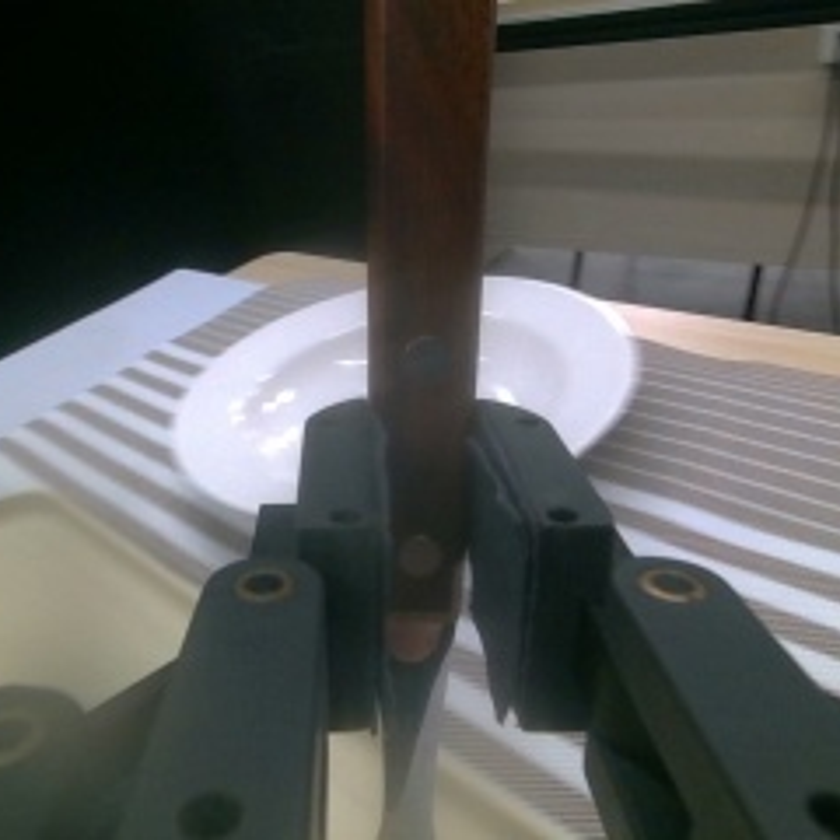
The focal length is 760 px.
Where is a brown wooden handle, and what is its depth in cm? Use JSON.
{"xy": [421, 99], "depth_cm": 7.7}
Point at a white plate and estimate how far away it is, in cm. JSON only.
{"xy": [558, 358], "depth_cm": 35.0}
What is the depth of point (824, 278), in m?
1.315
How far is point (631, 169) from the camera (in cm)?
141.7
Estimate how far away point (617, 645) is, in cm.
6.6
